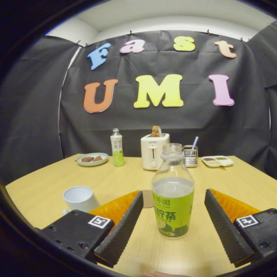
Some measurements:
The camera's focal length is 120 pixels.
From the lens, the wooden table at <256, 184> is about 9.8 inches away.
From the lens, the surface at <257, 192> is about 8.1 inches away.
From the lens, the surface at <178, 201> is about 5.1 inches away.
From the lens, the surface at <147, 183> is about 17.1 inches away.
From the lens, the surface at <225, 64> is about 24.2 inches away.
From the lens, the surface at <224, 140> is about 26.8 inches away.
